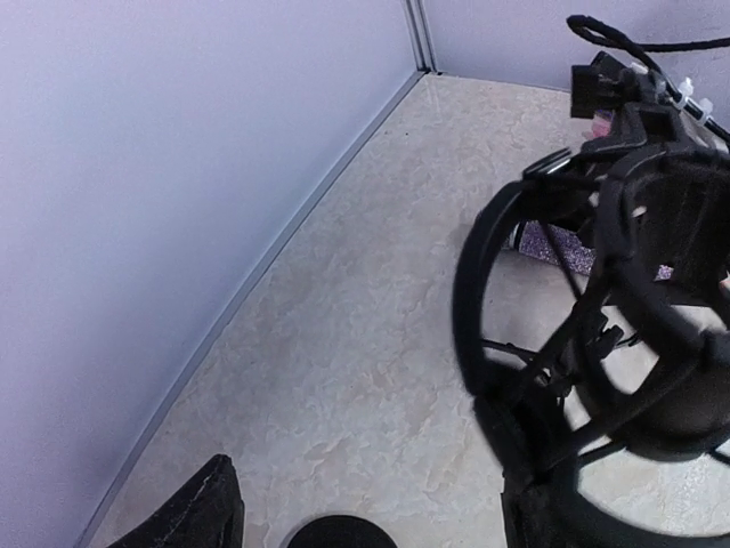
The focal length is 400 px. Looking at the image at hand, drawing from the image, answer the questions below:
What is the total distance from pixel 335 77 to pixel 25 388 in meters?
0.59

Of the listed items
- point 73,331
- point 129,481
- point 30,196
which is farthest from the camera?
point 129,481

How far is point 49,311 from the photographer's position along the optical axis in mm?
320

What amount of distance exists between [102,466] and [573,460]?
54.8 centimetres

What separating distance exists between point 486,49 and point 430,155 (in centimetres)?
31.9

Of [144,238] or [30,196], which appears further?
[144,238]

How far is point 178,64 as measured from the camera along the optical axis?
14.37 inches

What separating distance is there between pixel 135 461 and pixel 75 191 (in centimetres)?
34.3

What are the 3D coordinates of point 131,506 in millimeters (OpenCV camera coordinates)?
(-286, 282, 378)

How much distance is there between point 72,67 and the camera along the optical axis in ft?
0.89

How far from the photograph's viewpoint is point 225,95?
0.43 metres

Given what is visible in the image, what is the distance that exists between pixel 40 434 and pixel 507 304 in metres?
0.54

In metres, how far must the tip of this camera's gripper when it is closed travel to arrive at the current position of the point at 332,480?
0.30

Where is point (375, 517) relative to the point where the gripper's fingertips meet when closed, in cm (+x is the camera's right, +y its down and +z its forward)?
(0.8, 16.9, 22.7)

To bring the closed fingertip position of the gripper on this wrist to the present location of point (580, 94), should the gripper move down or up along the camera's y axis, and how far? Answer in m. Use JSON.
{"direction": "up", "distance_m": 0.141}

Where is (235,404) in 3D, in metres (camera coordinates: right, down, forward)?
(-0.148, 0.147, 0.427)

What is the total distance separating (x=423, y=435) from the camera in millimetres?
356

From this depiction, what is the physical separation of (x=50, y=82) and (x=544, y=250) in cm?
52.2

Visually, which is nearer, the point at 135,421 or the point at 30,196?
the point at 30,196

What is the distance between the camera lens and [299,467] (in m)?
0.37

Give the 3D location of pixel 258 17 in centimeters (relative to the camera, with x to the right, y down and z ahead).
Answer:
(-13.5, -32.3, 42.4)

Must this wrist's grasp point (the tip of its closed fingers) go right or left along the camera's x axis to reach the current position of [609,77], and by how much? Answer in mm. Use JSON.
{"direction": "right", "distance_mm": 119}

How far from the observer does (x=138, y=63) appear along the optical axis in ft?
1.07

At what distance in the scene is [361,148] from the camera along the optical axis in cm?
63.9

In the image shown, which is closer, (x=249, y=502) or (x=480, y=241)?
(x=480, y=241)

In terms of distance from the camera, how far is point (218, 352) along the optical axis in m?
0.48

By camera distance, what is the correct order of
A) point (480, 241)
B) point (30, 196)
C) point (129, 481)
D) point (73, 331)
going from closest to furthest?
point (480, 241) < point (30, 196) < point (73, 331) < point (129, 481)
